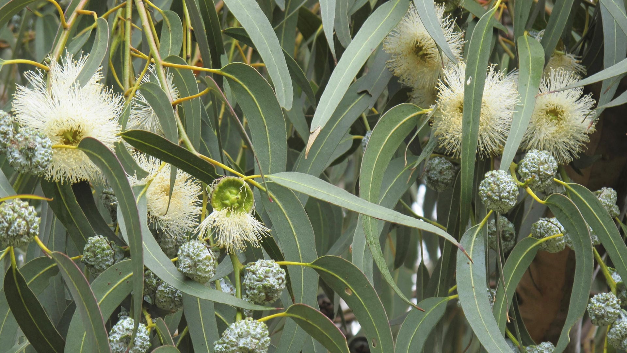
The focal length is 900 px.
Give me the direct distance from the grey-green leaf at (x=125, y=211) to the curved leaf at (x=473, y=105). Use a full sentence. Measured point to point, the grey-green leaf at (x=125, y=211) and the curved leaf at (x=473, y=105) are 0.181 m apart.
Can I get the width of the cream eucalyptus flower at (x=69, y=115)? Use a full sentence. A gripper closing on the cream eucalyptus flower at (x=69, y=115) needs an opening of about 0.049 m.
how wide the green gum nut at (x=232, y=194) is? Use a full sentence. The physical width of the green gum nut at (x=232, y=194) comes out to 0.019 m.
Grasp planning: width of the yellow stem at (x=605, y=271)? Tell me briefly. The width of the yellow stem at (x=605, y=271) is 0.003 m.
